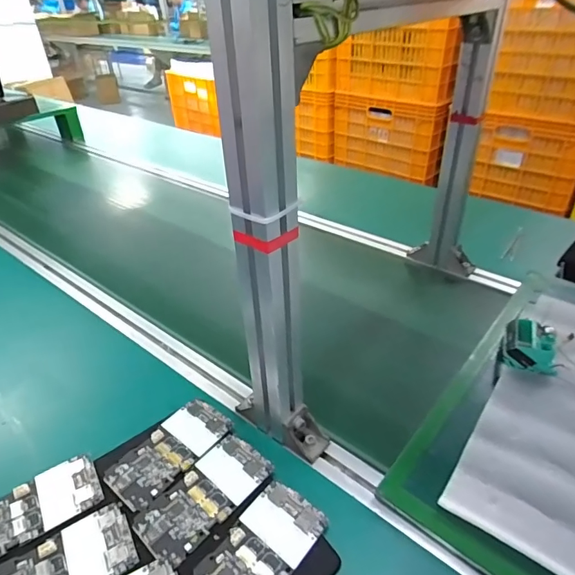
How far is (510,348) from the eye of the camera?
0.54 metres

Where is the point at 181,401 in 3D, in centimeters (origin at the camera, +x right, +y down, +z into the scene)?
(-13.6, 14.6, 55.8)

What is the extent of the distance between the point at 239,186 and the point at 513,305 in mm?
526

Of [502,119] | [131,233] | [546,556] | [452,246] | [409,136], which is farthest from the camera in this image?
[409,136]

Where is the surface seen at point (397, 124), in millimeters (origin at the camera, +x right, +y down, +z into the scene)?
(438, -648, 1722)

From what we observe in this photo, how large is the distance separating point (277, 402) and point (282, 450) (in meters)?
0.07

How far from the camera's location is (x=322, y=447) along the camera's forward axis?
1.579 feet

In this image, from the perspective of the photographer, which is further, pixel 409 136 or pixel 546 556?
pixel 409 136

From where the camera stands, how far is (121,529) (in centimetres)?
40.7

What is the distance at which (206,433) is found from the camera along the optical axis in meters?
0.49

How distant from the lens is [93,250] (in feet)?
4.46

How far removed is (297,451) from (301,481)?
0.03m

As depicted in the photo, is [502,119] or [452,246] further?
[502,119]

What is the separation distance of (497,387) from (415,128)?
54.51 inches

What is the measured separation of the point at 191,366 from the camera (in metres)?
0.60

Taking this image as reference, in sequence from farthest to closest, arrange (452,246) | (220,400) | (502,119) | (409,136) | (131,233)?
(409,136) > (502,119) > (131,233) > (452,246) > (220,400)

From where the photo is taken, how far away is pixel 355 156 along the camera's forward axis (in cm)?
194.4

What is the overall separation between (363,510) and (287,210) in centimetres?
30.3

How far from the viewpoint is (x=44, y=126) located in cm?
171.6

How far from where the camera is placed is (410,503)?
1.369 ft

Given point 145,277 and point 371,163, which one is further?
point 371,163

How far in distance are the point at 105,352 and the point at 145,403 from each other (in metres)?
0.13

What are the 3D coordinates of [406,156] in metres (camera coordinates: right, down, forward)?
(0.485, -0.533, 1.765)
